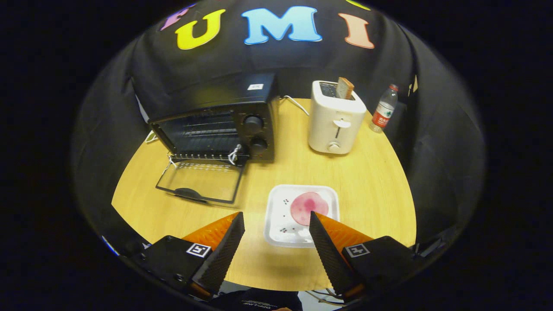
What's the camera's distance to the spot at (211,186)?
32.4 centimeters
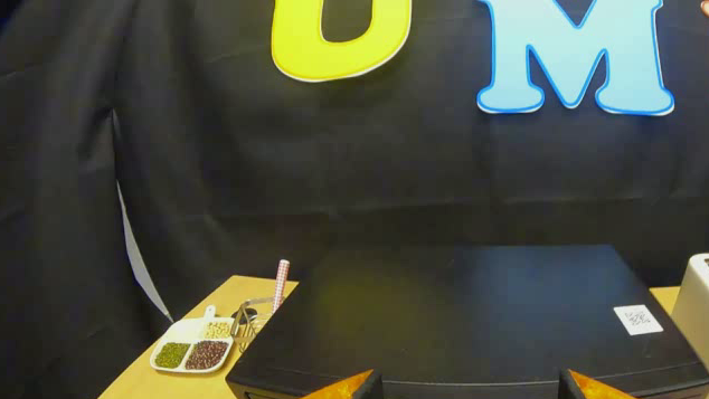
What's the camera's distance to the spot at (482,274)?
29.1 centimeters
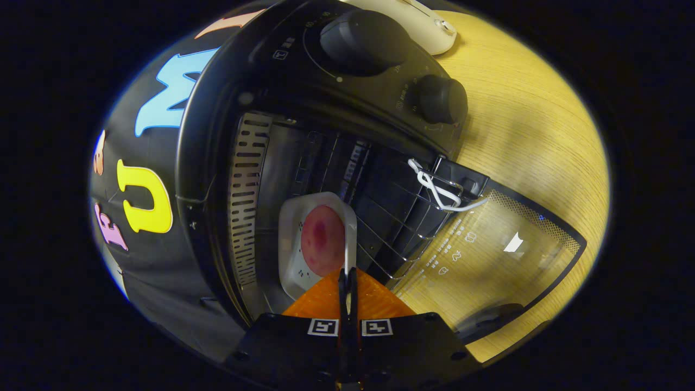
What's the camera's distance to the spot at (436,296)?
14.7 centimeters
